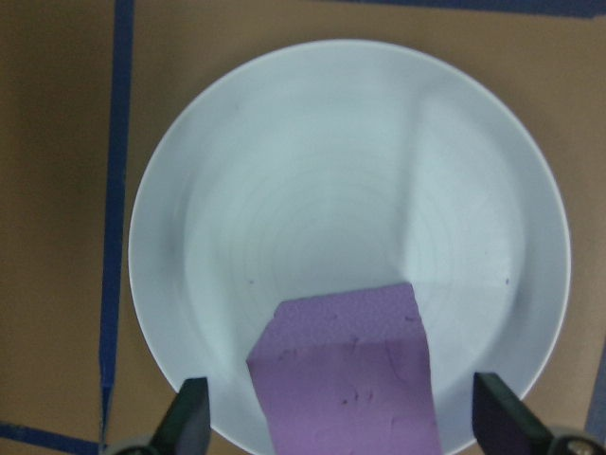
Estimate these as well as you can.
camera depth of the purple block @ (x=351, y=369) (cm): 15.9
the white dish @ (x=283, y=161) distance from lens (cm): 20.4
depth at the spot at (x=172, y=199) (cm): 21.0
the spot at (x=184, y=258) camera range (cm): 21.7
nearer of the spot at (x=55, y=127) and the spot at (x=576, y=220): spot at (x=576, y=220)
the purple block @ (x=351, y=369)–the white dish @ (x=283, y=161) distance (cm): 9.8
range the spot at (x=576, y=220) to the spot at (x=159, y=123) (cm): 19.9
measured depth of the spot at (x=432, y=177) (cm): 19.6
